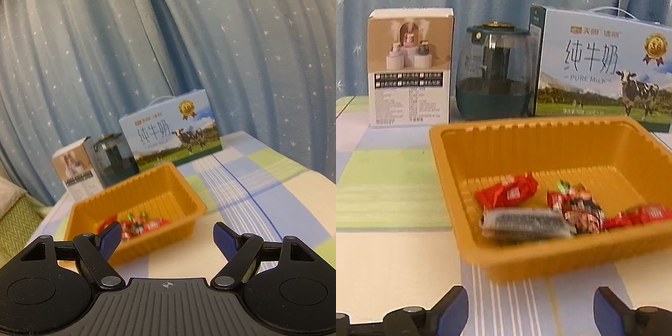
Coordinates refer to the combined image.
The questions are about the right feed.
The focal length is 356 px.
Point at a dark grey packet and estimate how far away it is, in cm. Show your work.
Pixel: (524, 223)
Endpoints: (480, 226), (569, 223)
Size in the image = √((569 - 480)² + (226 - 223)²) = 89 px
Actual size ≈ 8.4 cm
Depth = focal length · actual size / size in the image = 356 · 8.4 / 89 = 33.6 cm
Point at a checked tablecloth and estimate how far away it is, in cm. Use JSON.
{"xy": [361, 200], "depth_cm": 36.8}
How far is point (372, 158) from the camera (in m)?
0.443
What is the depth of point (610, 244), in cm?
26.8
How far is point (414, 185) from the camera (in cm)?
40.3
